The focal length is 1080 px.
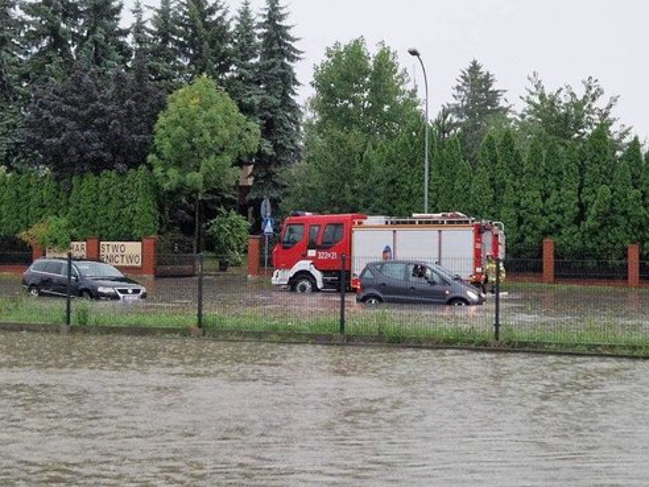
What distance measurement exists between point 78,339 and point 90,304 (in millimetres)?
2575

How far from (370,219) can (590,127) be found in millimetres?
28598

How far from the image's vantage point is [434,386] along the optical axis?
1431 centimetres

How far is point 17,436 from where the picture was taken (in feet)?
34.5

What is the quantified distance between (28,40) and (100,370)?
5740 centimetres

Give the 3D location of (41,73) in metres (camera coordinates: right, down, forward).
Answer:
(-17.84, -10.74, 68.86)

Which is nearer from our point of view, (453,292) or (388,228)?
(453,292)

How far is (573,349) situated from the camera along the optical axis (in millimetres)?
18494

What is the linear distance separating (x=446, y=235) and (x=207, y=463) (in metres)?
27.9

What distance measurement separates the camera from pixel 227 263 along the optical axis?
53287mm

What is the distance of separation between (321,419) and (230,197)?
51166 mm

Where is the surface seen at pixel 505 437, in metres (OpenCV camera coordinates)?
(1.77, 1.89, 10.45)

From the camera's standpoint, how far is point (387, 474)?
8.77 meters

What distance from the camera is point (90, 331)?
2169 cm

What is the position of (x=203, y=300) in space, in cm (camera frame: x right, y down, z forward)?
(-271, 127, 2438)

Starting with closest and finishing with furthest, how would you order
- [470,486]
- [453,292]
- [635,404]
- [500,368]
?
[470,486]
[635,404]
[500,368]
[453,292]

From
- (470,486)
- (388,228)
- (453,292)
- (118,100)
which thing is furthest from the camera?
(118,100)

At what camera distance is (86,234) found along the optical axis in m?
57.3

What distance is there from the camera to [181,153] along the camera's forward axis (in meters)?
56.6

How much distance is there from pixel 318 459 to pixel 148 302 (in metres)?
16.2

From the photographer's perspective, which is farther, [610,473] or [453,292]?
[453,292]

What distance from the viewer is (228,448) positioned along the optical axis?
9.96m

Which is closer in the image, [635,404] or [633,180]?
[635,404]
